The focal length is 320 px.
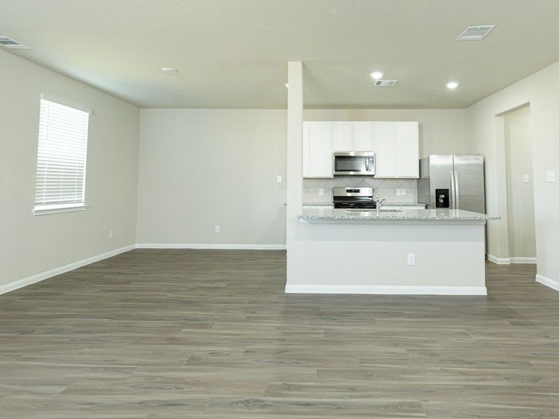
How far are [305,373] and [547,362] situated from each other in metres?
1.60

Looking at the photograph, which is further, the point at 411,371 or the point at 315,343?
the point at 315,343

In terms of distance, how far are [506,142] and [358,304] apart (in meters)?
3.85

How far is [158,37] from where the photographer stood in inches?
130

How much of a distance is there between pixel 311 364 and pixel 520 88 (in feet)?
15.0

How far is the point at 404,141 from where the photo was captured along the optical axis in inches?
216

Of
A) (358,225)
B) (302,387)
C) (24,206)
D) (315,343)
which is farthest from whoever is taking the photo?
(24,206)

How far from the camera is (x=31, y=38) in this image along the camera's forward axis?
11.4 feet

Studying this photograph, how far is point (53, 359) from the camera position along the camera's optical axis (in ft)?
7.55

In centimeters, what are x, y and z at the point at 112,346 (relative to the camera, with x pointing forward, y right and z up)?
(247, -119, -99)

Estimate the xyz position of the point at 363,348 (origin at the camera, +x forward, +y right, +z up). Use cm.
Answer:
(227, 62, -100)

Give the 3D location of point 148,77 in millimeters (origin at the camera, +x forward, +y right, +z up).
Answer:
(4604, -1753, 1794)

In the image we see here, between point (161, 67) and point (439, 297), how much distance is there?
14.0ft

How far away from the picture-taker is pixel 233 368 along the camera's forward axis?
2.08m

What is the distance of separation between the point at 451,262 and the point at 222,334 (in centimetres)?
251

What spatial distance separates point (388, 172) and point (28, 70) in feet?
17.0

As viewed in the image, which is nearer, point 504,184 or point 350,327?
point 350,327

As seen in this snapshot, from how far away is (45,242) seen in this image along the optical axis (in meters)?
4.50

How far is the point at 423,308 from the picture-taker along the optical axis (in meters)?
3.01

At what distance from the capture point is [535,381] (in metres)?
1.74

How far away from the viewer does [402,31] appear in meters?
2.90

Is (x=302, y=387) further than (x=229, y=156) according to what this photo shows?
No

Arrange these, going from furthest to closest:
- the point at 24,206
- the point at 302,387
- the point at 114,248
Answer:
the point at 114,248
the point at 24,206
the point at 302,387
